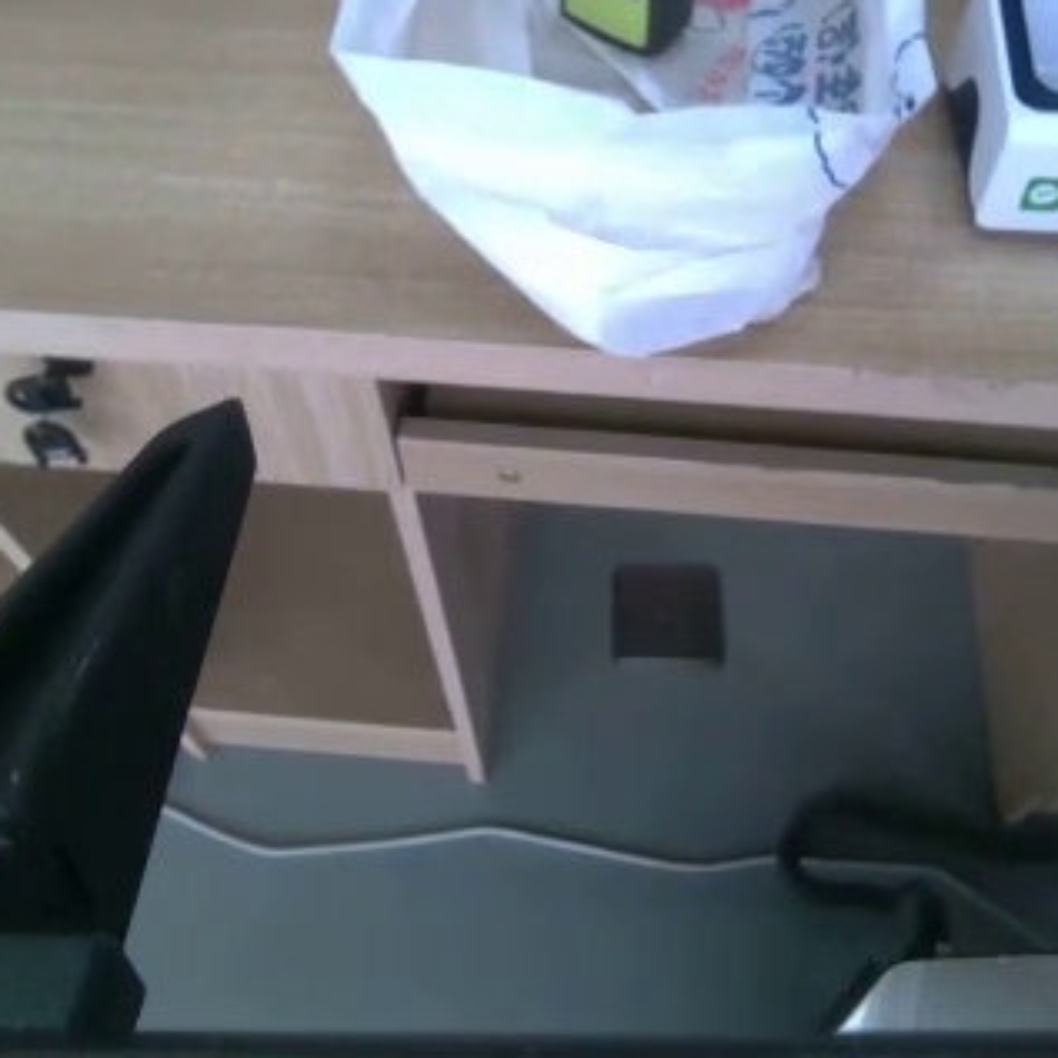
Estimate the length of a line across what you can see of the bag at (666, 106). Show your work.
True span ≈ 21.9 cm
Edges: (365, 106), (919, 106)
Span in pixels = 919 - 365 = 554 px
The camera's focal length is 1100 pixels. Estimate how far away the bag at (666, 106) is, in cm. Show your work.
Distance from the camera = focal length × true span / span in pixels = 1100 × 21.9 / 554 = 43.5 cm
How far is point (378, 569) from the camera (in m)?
1.06
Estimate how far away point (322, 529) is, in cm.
108.4
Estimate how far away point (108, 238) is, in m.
0.48
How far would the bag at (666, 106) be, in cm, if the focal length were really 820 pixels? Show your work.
Distance from the camera = focal length × true span / span in pixels = 820 × 21.9 / 554 = 32.4 cm
